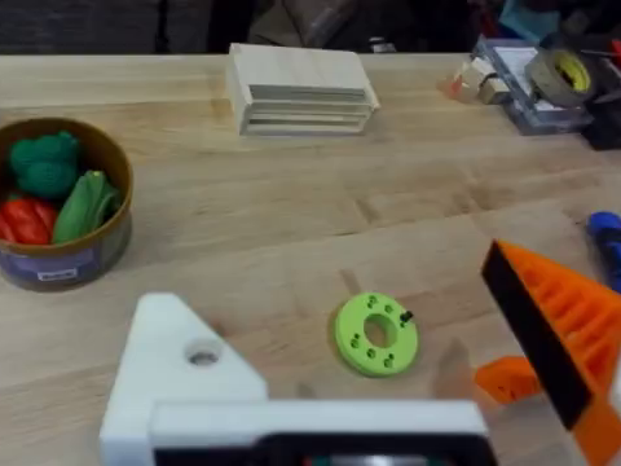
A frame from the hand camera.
depth to the bare white holder near [180, 376]: 10 cm.
camera-to-point at [29, 113] distance: 52 cm.
range to the point at [356, 121]: 66 cm.
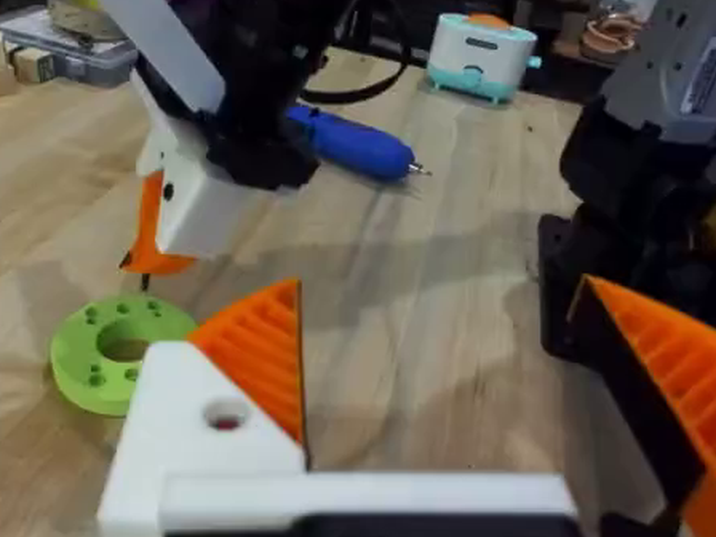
depth to the white angular plastic holder near [205, 445]: 11 cm.
camera-to-point at [433, 75] distance: 84 cm.
range to the point at [504, 219]: 58 cm.
